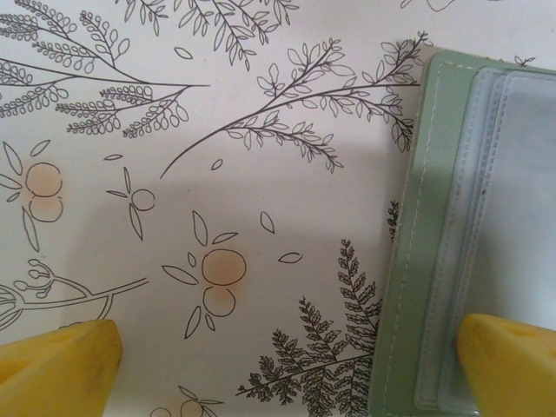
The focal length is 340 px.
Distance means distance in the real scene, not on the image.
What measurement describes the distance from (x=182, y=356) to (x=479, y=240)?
9.1 centimetres

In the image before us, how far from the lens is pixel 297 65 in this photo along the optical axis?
9.8cm

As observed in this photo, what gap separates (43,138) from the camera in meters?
0.097

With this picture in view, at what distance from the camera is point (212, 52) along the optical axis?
9.8cm

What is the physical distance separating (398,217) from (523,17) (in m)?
0.070

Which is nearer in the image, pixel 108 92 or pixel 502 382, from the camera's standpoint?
pixel 502 382

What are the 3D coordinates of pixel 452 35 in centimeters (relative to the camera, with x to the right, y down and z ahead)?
(5.1, -5.2, 9.9)

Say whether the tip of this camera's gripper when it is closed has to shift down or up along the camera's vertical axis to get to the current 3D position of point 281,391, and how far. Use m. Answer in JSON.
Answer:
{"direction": "down", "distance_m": 0.019}

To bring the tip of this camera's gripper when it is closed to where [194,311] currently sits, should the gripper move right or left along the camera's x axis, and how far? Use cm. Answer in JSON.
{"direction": "left", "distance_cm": 2.7}

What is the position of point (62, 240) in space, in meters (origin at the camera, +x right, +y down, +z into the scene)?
(-0.063, 0.009, 0.097)

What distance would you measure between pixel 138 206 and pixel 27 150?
0.036 m

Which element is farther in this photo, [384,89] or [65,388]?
[384,89]

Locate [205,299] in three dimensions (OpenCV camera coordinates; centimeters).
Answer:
(-2.2, 2.6, 9.8)

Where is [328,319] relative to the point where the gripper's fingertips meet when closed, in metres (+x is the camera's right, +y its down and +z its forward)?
(0.012, -0.002, 0.005)

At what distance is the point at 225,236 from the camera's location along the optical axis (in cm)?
9.8

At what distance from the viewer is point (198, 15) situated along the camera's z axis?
0.098 m

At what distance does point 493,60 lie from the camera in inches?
3.68

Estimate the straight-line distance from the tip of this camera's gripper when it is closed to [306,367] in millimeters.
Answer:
14

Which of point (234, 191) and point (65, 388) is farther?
point (234, 191)

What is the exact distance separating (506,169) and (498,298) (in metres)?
0.036

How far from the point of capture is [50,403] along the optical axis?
2.67 inches

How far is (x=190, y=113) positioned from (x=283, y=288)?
0.189ft

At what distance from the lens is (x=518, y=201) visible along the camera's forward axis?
0.303 feet

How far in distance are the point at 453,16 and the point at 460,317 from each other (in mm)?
88

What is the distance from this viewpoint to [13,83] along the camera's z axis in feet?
0.318
